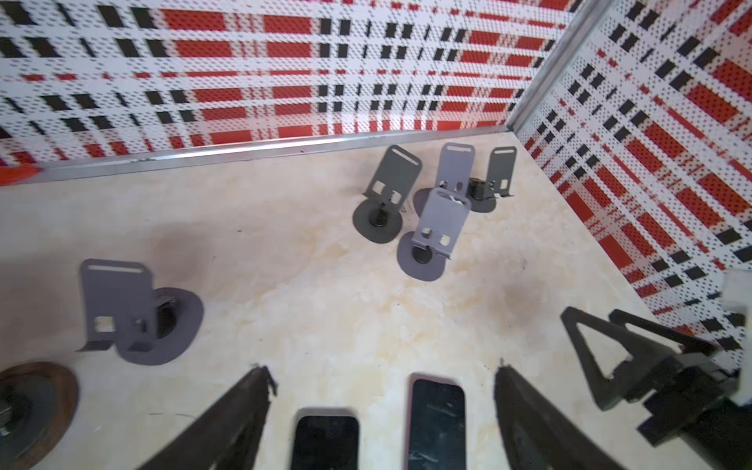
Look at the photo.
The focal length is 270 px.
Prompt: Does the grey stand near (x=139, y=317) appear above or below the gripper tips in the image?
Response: above

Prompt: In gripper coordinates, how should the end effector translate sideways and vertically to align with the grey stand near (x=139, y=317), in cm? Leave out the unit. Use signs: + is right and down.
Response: -22.9, 9.4

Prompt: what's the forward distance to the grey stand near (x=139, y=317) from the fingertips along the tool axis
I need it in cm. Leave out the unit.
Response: 13.3

